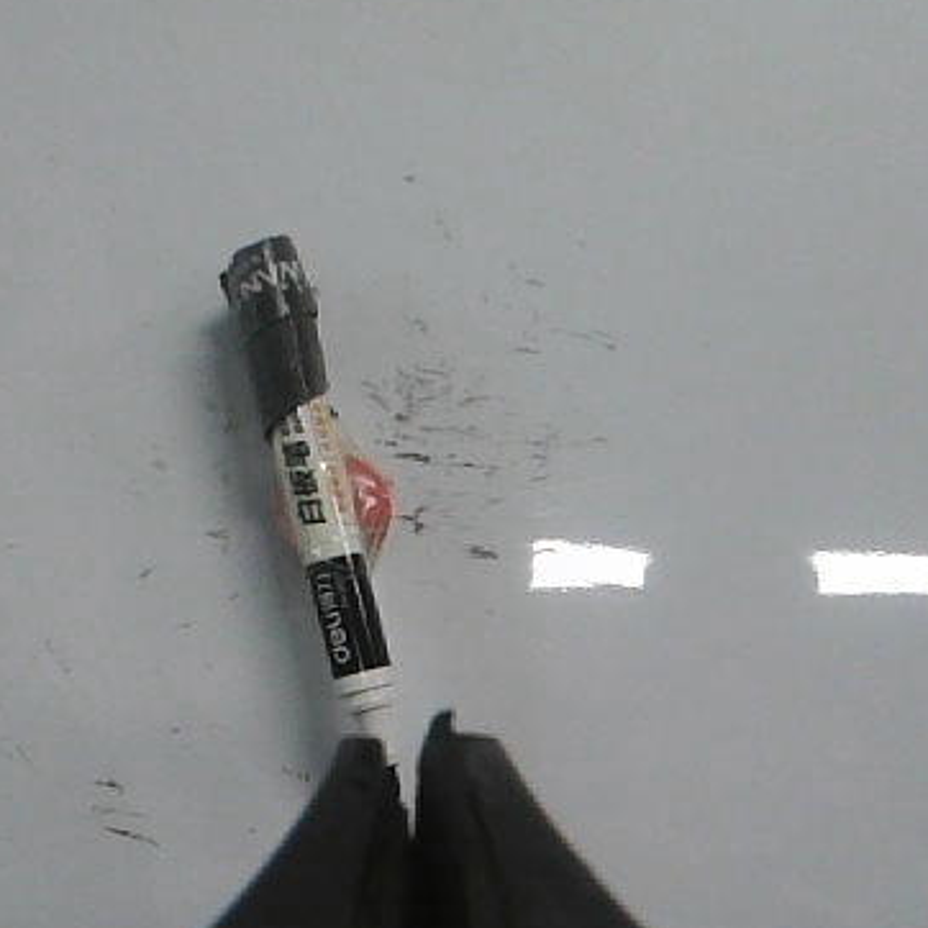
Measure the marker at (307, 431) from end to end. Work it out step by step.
True size ≈ 12.5 cm
Endpoints: (255, 245), (392, 731)
Size in the image = √((392 - 255)² + (731 - 245)²) = 505 px
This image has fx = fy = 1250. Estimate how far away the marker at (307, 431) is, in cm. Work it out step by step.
Distance from the camera = focal length · true size / size in the image = 1250 · 12.5 / 505 = 30.9 cm
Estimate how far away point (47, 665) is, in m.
0.32
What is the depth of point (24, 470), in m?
0.33
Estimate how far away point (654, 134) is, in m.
0.34
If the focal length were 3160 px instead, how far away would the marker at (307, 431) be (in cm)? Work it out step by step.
Distance from the camera = focal length · true size / size in the image = 3160 · 12.5 / 505 = 78.2 cm
